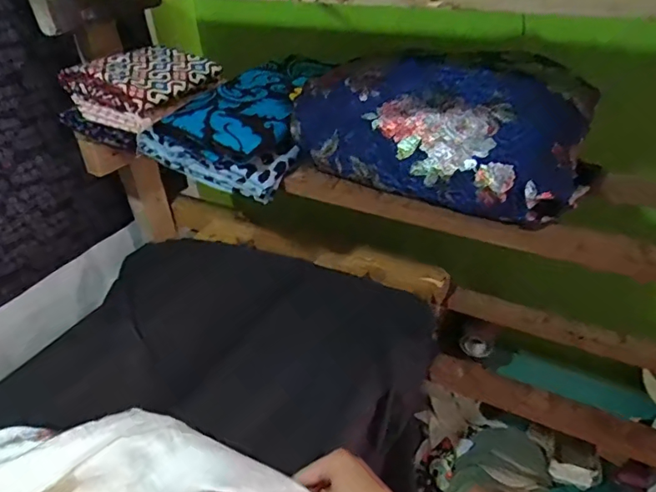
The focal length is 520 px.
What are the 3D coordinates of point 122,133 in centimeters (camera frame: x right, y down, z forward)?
(-28.5, -15.7, 72.1)

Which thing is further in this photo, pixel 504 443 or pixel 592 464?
pixel 504 443

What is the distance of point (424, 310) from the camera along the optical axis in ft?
2.394

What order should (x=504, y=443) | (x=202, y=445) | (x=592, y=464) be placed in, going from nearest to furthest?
(x=202, y=445)
(x=592, y=464)
(x=504, y=443)

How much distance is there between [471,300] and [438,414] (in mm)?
204

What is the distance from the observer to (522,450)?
80.4 cm

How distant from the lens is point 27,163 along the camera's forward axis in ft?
2.710

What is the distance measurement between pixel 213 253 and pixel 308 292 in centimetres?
18.2

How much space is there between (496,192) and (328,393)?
1.599 ft

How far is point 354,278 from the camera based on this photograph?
2.581 feet

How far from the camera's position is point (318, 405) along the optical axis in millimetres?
858

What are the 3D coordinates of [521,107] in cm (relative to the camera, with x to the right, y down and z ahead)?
(24.5, -17.7, 66.1)

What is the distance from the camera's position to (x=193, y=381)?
0.904 metres

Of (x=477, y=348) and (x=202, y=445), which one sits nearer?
(x=202, y=445)

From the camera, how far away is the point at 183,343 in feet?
2.946

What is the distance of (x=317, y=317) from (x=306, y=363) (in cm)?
8.5

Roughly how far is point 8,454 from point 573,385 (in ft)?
2.833

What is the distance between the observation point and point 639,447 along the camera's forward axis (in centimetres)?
56.3

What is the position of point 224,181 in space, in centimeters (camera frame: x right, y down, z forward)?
(-12.7, -7.9, 63.4)

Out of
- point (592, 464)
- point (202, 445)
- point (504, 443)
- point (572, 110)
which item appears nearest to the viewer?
point (202, 445)

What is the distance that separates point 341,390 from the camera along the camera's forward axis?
84.2 cm

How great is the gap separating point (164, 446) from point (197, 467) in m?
0.042

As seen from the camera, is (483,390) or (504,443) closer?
(483,390)
